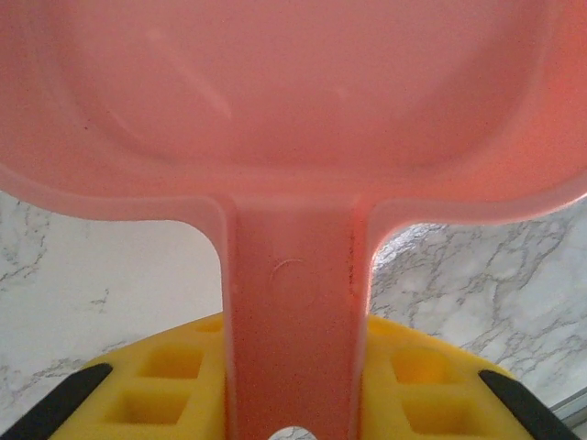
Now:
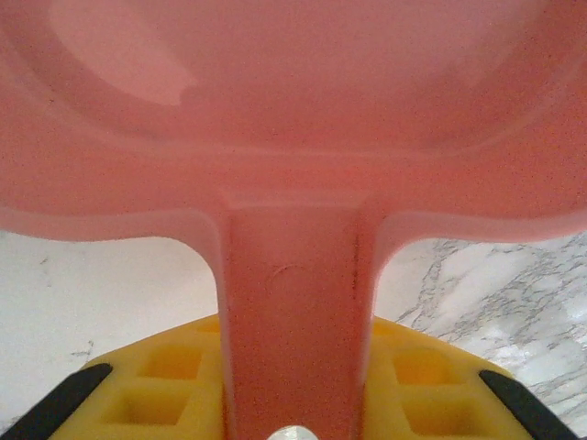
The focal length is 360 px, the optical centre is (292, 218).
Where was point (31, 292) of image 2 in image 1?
[74, 242]
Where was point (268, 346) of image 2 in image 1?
moved
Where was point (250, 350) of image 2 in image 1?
moved
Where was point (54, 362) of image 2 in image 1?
[77, 310]
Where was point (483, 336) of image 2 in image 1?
[402, 289]
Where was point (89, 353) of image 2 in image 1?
[103, 302]
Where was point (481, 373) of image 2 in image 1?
on the gripper
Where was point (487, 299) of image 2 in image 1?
[395, 251]
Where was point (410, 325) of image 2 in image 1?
hidden
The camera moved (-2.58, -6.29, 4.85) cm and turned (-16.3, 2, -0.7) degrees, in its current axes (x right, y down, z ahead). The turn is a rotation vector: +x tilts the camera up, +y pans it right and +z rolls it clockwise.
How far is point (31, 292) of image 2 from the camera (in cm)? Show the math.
Match in image 1: (74, 242)
Lens distortion: small
With the camera's turn undone = (74, 242) rotated by (16.3, -2, 0.7) degrees = (51, 135)
Disparity in y = 135 - 292 = -157 px
Pixels from centre = 135 - 218 = -83 px
Depth = (focal length × move down - pixels from centre × move ahead) / disparity = (360 × (-6.29) - (-83) × 4.85) / (-157) = (-2264.4 - (-402.55)) / (-157) = -1861.85 / (-157) = 11.9 cm
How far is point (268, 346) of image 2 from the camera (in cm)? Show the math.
Match in image 1: it moved, so can't triangulate
Estimated depth ≈ 6.4 cm
